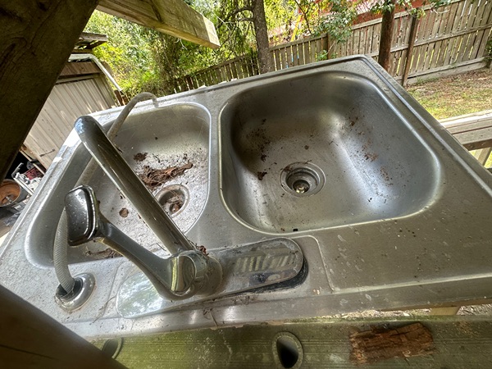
How wide is the drain strainer at (302, 179) from the gripper's point of view?

114 mm.

As seen in the photo, which lies farther from the camera: the faucet base plate or the drain strainer at (302, 179)?

The drain strainer.

How long is the chrome faucet at (183, 257) please?

280 mm.

How big is the faucet base plate along its longest side?

249 mm.

